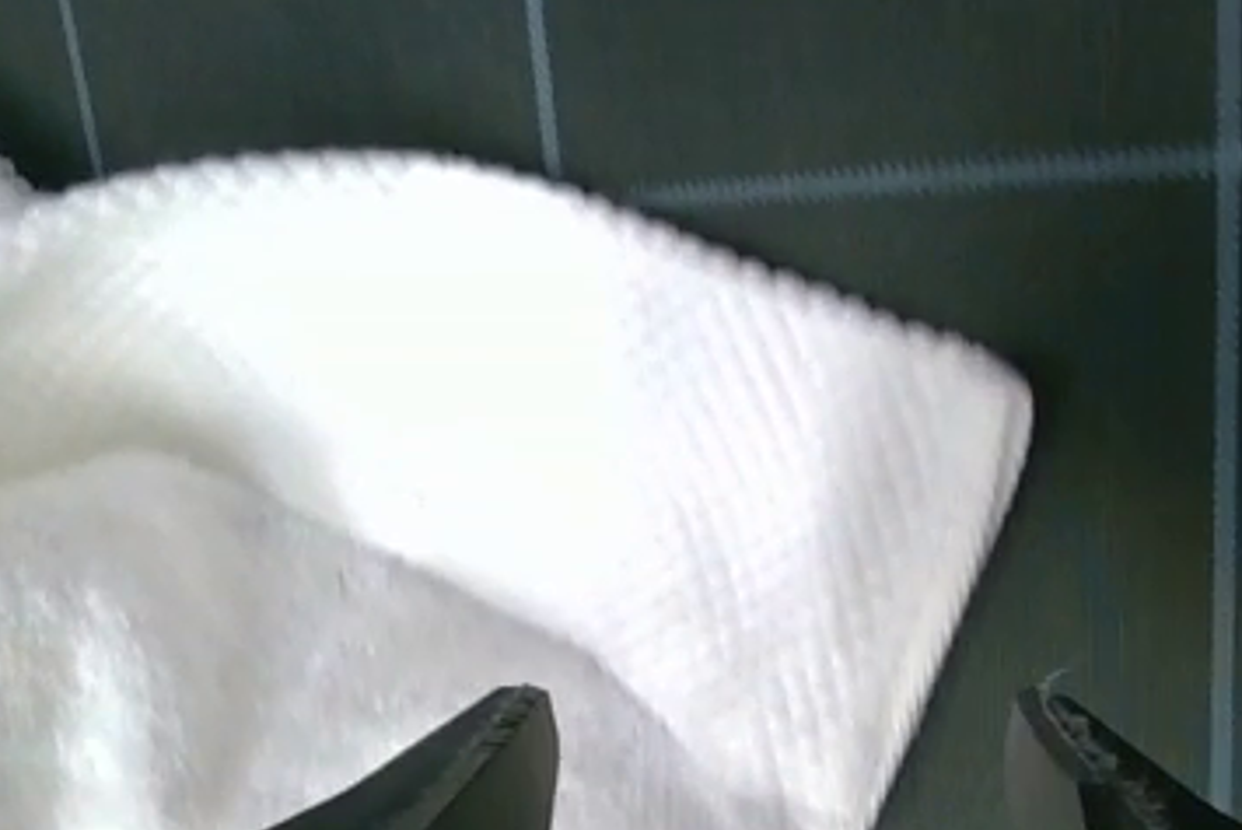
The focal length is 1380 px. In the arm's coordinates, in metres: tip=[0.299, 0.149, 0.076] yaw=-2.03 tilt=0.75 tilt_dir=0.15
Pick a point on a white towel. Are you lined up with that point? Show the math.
White towel: pixel (113, 509)
Spot straight below the gripper: (971, 595)
Offset right in the image ≈ -0.135 m
Offset up in the image ≈ 0.006 m
Image right, in the arm's axes = (cos(yaw), sin(yaw)) = (cos(-2.03), sin(-2.03)) = (-0.443, -0.896)
Image up, in the arm's axes = (-sin(yaw), cos(yaw)) = (0.896, -0.443)
Move = offset right * image right + offset up * image up = -0.135 * (-0.443, -0.896) + 0.006 * (0.896, -0.443) = (0.065, 0.118) m
Target = tip + move = (0.299, 0.149) + (0.065, 0.118) = (0.364, 0.267) m
Length of the move = sqrt(0.065^2 + 0.118^2) = 0.135 m
Lined up (within 0.02 m)? 0.135 >= 0.02, so no
